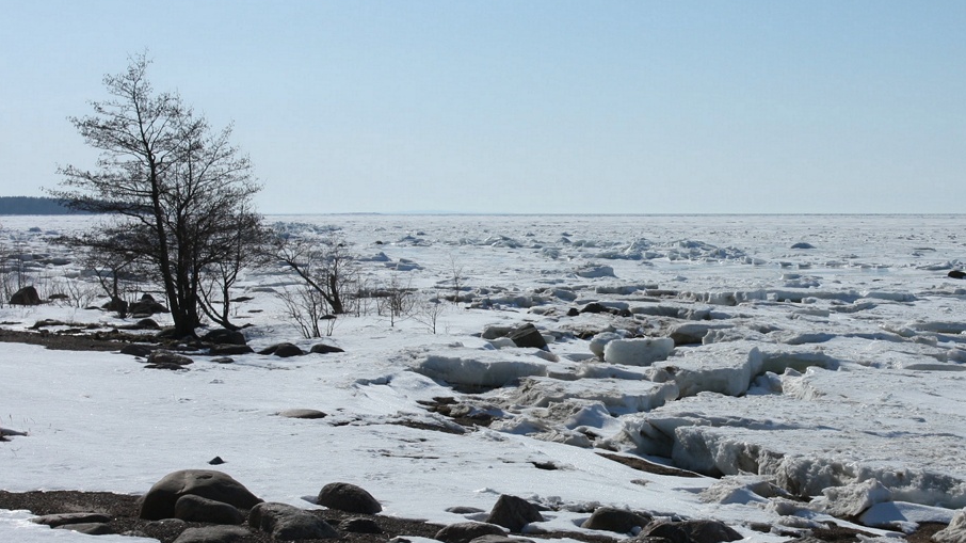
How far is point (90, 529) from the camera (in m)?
6.000
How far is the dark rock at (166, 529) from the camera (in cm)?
623.2
